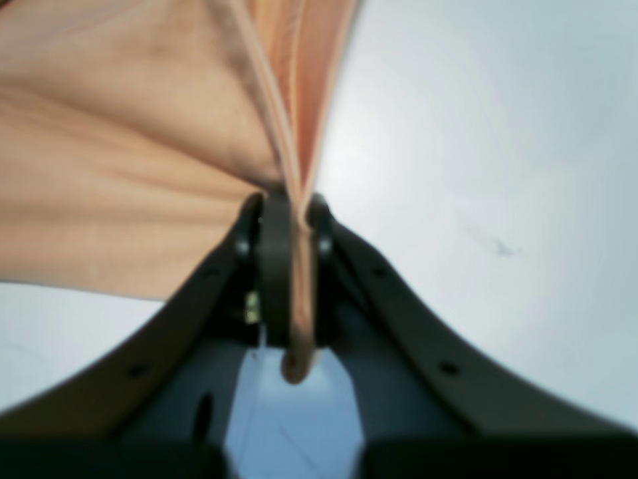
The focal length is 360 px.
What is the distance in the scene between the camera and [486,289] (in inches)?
5.94

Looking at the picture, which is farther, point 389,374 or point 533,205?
point 533,205

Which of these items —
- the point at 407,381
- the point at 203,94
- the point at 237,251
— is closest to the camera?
the point at 407,381

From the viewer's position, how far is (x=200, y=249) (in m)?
0.136

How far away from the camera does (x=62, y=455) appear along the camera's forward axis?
3.5cm

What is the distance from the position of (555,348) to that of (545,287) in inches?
1.02

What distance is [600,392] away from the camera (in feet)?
0.510

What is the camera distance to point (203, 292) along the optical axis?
3.02 inches

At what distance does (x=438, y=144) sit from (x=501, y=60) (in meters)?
0.038

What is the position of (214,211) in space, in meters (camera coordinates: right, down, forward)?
(-0.040, -0.010, 0.135)

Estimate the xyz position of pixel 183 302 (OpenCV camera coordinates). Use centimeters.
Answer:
(-2.8, 1.3, 7.3)

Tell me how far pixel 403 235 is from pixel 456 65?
68mm

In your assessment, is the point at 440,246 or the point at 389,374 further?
the point at 440,246

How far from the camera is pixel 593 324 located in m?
0.153

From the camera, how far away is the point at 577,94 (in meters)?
0.143

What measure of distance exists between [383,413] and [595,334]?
0.413 feet

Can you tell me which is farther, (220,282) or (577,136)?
(577,136)

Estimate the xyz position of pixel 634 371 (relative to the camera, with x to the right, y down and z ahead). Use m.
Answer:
(0.128, 0.054, 0.155)

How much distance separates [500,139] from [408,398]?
0.386ft

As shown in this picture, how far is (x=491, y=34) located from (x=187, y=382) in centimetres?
15.7

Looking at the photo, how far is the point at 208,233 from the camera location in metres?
0.136

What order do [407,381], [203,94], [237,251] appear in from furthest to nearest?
[203,94] → [237,251] → [407,381]

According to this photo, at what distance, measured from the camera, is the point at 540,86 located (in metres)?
0.142
